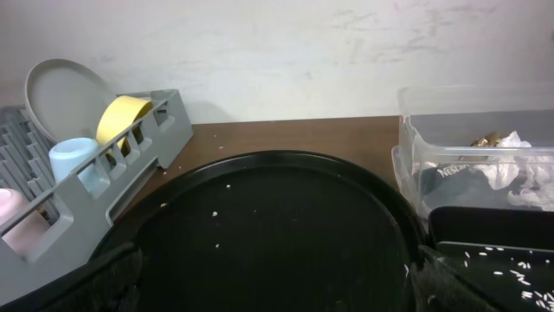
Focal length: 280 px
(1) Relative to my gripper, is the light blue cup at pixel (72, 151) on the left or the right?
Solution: Left
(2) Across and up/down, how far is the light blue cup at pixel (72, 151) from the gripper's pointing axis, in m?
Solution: 0.274 metres to the left; 0.080 metres down
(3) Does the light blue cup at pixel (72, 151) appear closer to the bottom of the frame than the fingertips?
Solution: No
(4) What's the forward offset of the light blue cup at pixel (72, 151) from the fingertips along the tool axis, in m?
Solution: 0.269 metres
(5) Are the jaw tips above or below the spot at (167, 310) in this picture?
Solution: Above
